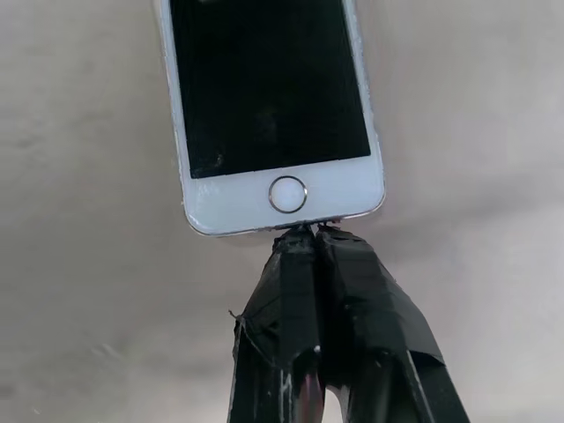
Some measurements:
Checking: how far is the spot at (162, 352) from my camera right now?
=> About 114 mm.
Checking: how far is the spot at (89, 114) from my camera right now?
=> About 110 mm.
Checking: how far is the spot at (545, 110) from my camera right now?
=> About 125 mm.
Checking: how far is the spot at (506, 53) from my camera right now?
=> About 123 mm.
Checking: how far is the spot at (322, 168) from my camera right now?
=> About 92 mm.
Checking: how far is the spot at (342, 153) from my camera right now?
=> About 93 mm.
